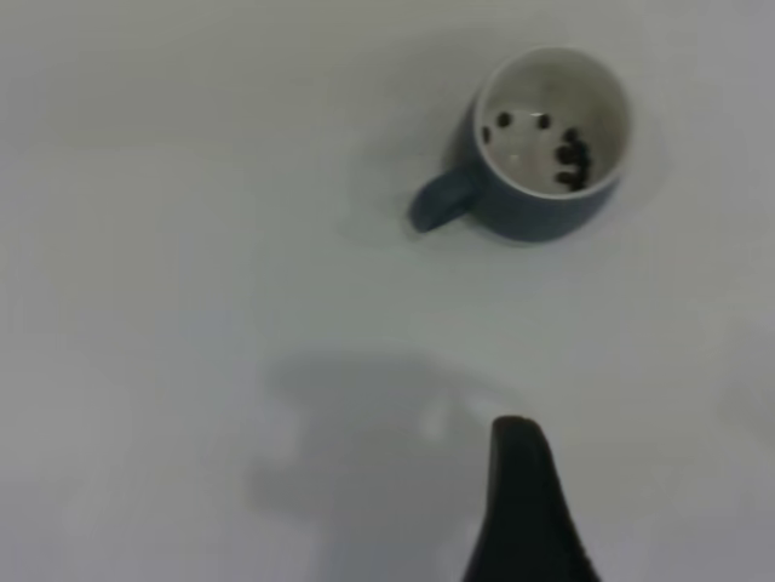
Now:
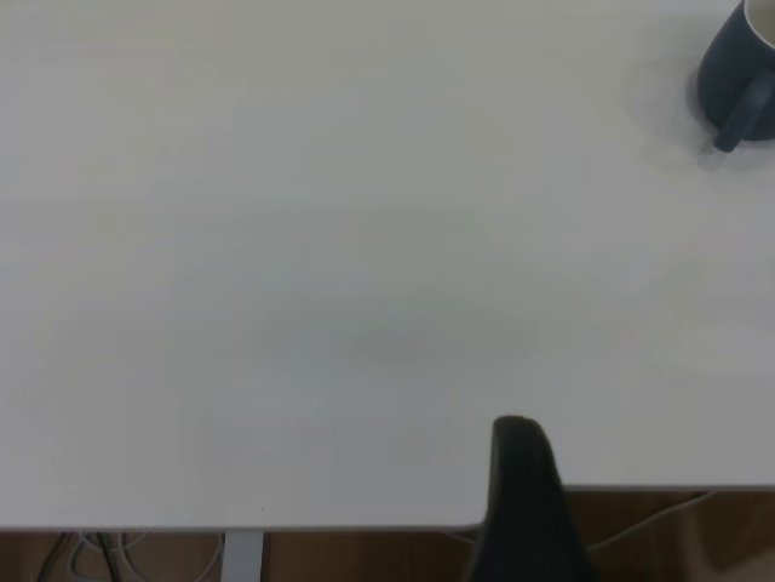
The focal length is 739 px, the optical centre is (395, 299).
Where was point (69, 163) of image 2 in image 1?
out of view
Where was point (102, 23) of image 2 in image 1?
out of view
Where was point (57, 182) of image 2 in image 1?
out of view
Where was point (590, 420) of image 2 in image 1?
out of view
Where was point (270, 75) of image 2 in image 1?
[143, 174]
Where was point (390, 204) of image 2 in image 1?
[325, 344]
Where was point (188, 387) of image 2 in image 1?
out of view
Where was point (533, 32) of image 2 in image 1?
[480, 55]
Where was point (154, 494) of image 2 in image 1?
out of view
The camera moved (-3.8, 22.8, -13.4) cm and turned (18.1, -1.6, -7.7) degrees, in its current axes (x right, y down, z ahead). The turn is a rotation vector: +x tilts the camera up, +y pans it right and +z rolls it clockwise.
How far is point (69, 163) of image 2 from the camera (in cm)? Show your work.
Same point in image 1: out of view, so can't triangulate
Estimated depth: about 55.8 cm
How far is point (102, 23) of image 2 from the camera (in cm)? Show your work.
Same point in image 1: out of view, so can't triangulate
Estimated depth: about 61.3 cm
